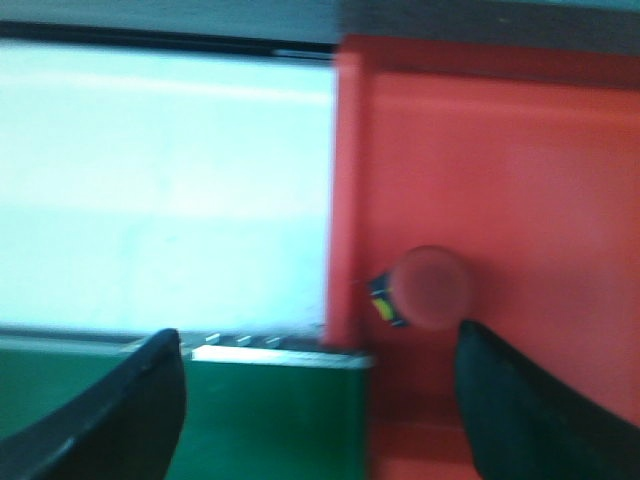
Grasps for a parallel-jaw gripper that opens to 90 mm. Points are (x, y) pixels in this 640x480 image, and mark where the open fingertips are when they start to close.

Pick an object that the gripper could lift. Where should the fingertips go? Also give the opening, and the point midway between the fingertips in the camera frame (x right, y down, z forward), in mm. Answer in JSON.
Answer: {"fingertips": [[403, 232], [430, 350]], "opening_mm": 60, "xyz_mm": [50, 31, 248]}

